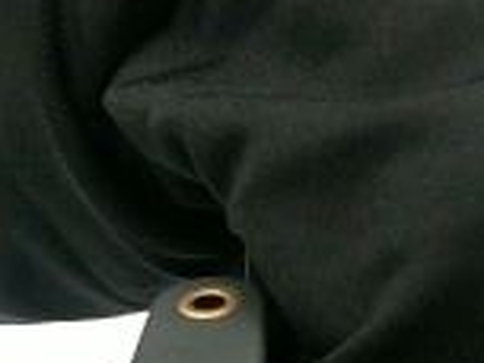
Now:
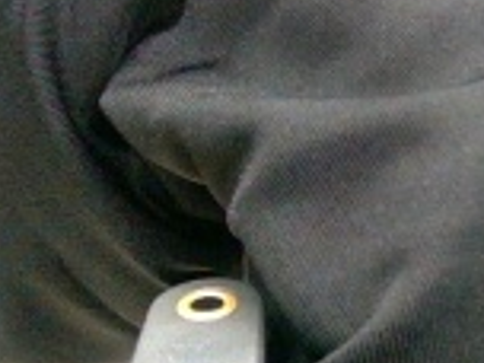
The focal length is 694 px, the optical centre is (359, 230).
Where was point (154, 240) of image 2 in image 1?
moved
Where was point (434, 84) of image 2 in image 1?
moved
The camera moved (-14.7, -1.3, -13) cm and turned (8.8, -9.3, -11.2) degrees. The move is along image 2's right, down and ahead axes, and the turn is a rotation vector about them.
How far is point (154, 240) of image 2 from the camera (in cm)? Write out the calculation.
In image 1: it moved, so can't triangulate
Estimated depth ~ 10.2 cm
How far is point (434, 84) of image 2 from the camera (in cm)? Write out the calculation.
In image 1: it moved, so can't triangulate
Estimated depth ~ 7.8 cm
